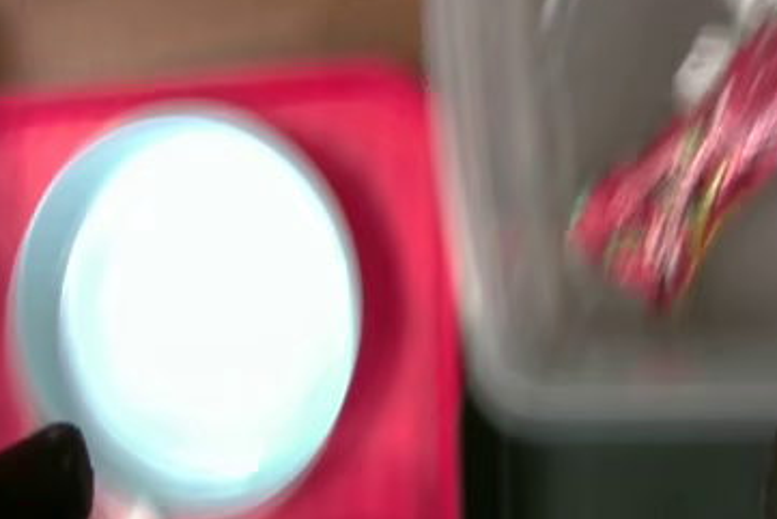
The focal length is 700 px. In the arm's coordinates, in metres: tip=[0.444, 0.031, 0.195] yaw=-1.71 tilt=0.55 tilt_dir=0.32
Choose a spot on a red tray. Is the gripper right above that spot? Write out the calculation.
Red tray: pixel (366, 517)
Spot straight below the gripper: (522, 348)
Error right in the picture ≈ -0.082 m
Error up in the picture ≈ -0.093 m
Picture right, in the arm's axes = (cos(yaw), sin(yaw)) = (cos(-1.71), sin(-1.71)) = (-0.139, -0.990)
Picture up, in the arm's axes = (-sin(yaw), cos(yaw)) = (0.990, -0.139)
Move = error right × picture right + error up × picture up = -0.082 × (-0.139, -0.990) + (-0.093) × (0.990, -0.139) = (-0.081, 0.094) m
Target = tip + move = (0.444, 0.031) + (-0.081, 0.094) = (0.363, 0.125) m
Length of the move = √((-0.081)² + 0.094²) = 0.124 m
Lined up (within 0.02 m)? 0.124 ≥ 0.02, so no
